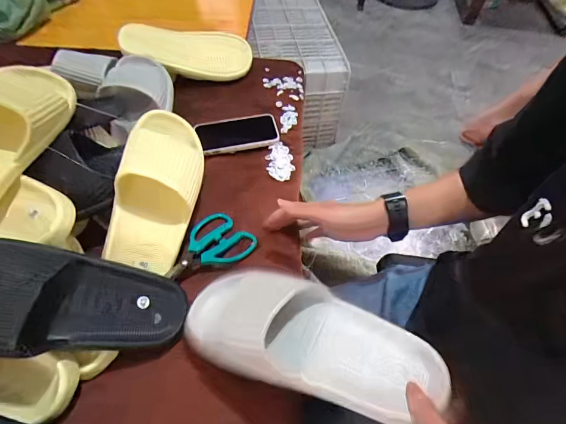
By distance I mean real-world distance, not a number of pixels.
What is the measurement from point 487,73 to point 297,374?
190.7cm

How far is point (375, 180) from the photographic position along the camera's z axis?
3.390 ft

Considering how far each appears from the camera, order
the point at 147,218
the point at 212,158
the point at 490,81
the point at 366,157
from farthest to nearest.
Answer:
the point at 490,81, the point at 366,157, the point at 212,158, the point at 147,218

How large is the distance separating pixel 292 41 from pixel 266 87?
377 millimetres

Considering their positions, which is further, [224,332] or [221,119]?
[221,119]

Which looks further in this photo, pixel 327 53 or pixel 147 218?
pixel 327 53

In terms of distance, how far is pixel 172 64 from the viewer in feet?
2.197

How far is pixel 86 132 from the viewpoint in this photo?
506mm

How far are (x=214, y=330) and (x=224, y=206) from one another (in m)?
0.211

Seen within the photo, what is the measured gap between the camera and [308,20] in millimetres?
1063

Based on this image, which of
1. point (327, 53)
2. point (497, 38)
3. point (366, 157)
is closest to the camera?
point (327, 53)

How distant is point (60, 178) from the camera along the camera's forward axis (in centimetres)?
44.4

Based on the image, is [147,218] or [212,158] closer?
[147,218]

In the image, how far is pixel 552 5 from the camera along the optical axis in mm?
2083

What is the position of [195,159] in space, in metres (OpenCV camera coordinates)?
(-0.125, -0.075, 0.491)

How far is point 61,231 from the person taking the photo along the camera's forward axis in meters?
0.408

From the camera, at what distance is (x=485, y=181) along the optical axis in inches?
14.86

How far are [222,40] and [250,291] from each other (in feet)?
1.814

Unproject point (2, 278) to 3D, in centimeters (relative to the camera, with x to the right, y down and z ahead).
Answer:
(-28.5, 6.8, 34.9)

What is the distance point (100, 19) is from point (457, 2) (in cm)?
223.7

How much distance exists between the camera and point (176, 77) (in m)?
0.683

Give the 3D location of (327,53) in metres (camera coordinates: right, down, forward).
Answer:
(0.128, -0.452, 0.978)

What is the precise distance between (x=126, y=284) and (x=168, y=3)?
93.6cm
